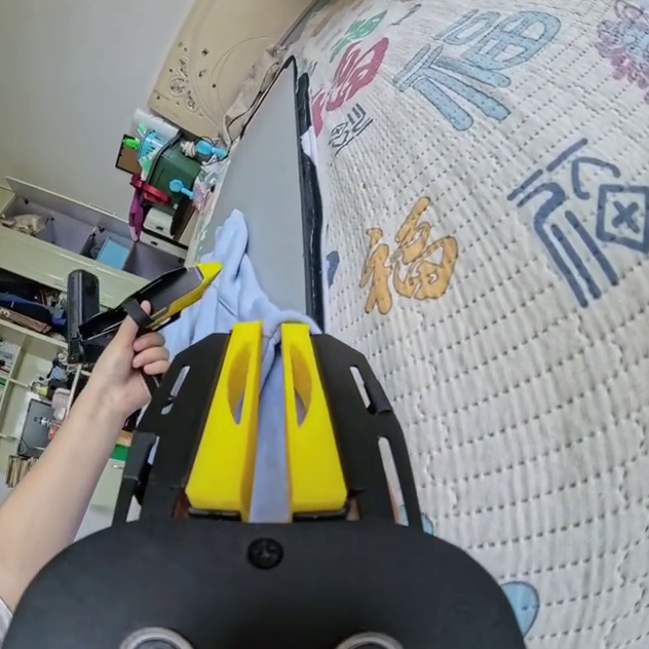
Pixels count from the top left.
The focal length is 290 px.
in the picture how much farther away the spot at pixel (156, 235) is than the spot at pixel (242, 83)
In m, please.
0.79

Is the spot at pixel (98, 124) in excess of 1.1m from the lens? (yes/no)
Yes

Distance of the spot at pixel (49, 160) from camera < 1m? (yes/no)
No

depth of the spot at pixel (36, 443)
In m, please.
2.44

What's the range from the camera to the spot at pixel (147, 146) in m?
2.58

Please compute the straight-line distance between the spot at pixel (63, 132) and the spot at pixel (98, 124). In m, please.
0.57

